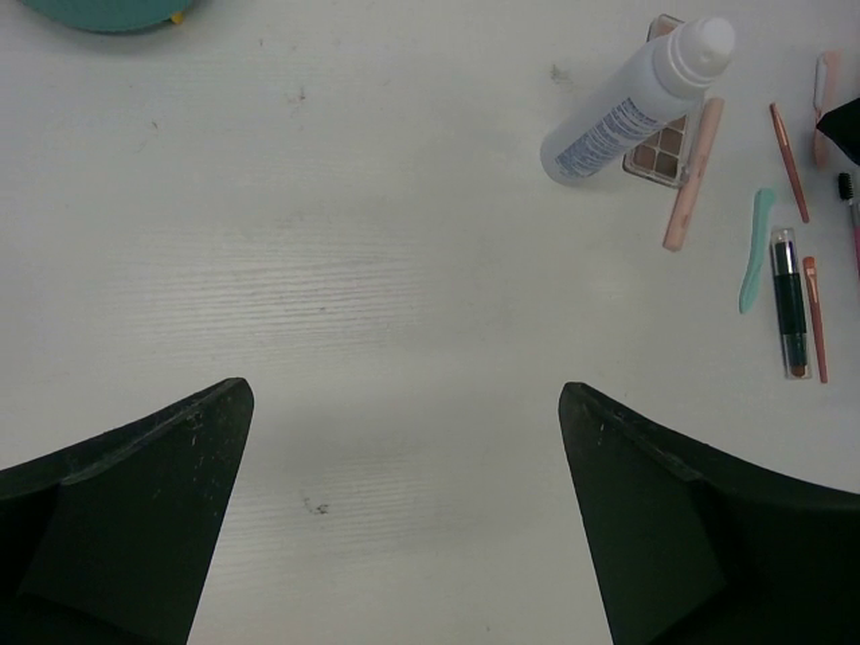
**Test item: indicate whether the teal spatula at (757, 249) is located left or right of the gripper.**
Easy: right.

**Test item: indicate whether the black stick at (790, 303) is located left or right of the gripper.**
Easy: right.

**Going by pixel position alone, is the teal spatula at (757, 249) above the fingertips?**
Yes.

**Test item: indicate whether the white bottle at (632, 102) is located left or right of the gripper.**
Easy: right.

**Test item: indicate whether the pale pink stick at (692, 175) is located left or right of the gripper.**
Easy: right.

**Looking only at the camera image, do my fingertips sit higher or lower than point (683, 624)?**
The fingertips are higher in the camera image.

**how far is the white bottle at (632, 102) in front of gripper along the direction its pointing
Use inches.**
Around 7.6 inches to go.

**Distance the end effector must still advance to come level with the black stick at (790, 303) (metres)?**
0.200 metres in the pointing direction.

